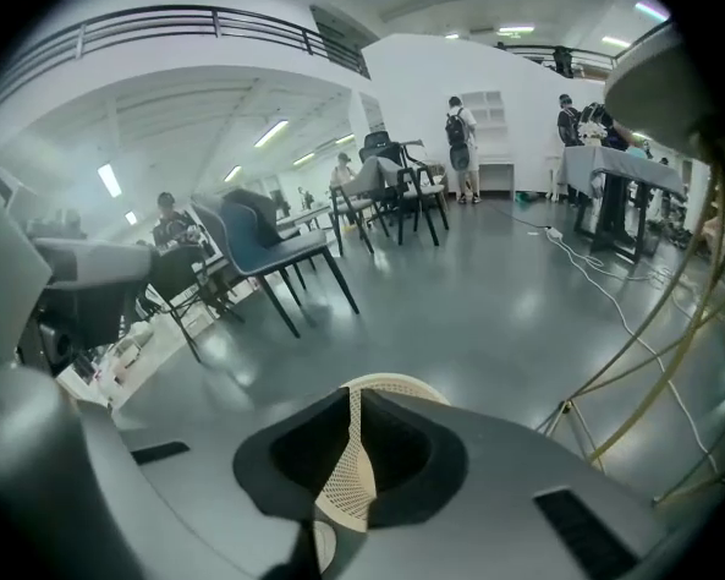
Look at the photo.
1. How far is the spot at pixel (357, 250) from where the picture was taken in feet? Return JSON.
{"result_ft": 6.3}
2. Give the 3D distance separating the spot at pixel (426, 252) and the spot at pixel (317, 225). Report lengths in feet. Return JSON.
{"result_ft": 6.4}
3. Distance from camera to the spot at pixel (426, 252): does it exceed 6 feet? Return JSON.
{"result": false}
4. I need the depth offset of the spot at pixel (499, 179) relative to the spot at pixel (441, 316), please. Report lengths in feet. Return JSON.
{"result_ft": 6.5}
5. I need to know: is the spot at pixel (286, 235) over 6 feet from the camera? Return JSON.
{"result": false}
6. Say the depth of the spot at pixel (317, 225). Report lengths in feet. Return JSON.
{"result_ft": 9.1}
